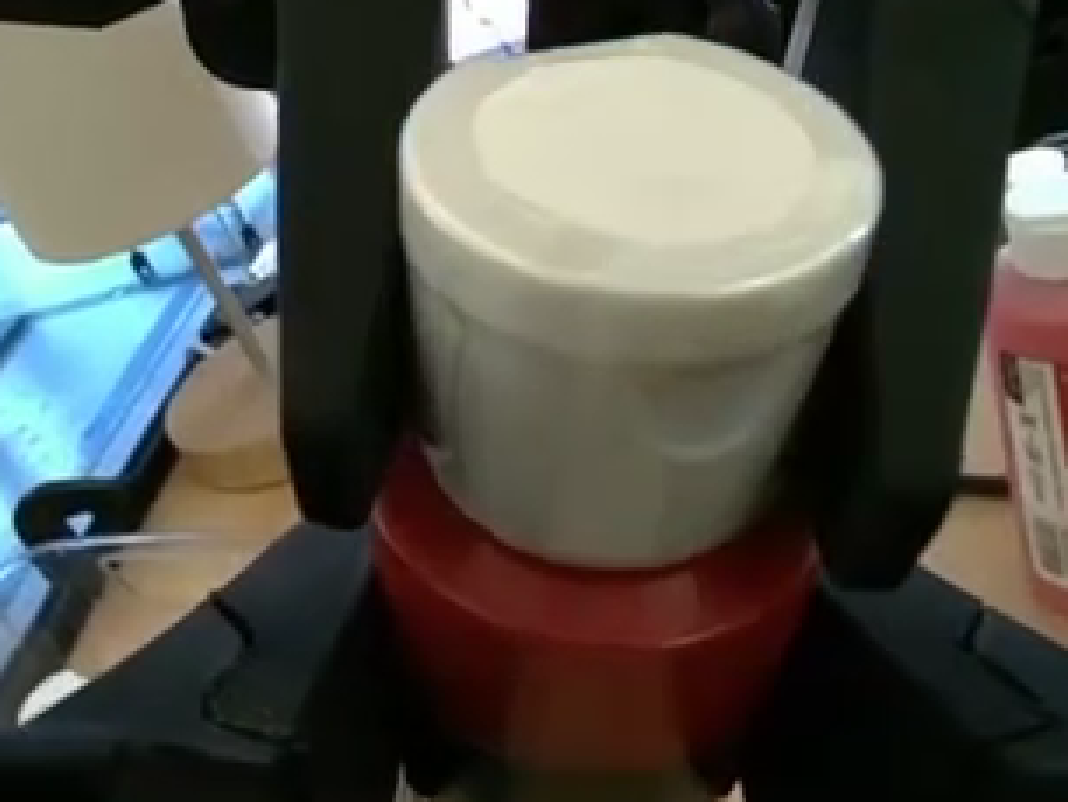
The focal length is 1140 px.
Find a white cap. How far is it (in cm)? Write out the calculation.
Position in the image: (1055, 208)
Endpoints: (1057, 176), (1057, 278)
Size in pixels = 278 - 176 = 102 px
Physical size ≈ 3.0 cm
Depth = focal length × physical size / size in pixels = 1140 × 3.0 / 102 = 33.5 cm
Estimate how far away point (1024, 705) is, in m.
0.061
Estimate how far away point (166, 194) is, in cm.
56.8
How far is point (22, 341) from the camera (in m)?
3.144
